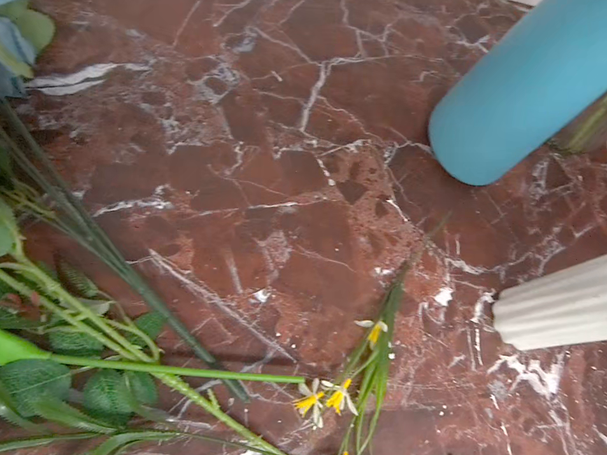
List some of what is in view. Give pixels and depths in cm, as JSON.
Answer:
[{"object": "white fluted ceramic vase", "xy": [604, 295], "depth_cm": 28.0}]

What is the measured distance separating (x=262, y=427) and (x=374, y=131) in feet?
0.919

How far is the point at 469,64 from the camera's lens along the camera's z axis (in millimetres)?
502

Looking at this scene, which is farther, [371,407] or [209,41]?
[209,41]

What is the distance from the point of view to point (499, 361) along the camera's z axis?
392 mm

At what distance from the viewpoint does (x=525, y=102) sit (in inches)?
13.05

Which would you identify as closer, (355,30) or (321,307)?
(321,307)

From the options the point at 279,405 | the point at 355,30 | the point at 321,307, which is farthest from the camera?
the point at 355,30

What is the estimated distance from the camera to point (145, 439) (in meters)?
0.300

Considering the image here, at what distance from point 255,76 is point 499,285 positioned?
1.024ft

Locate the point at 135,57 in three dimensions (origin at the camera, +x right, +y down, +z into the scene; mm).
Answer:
(-143, -139, 403)

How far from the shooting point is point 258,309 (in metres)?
0.358

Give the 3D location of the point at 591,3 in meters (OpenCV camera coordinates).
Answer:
(0.192, -0.140, 0.266)

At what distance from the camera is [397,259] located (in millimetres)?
400

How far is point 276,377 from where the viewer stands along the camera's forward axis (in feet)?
1.066

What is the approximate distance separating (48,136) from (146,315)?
0.504 feet

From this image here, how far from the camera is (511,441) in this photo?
0.370 m

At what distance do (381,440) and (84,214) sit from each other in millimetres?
285
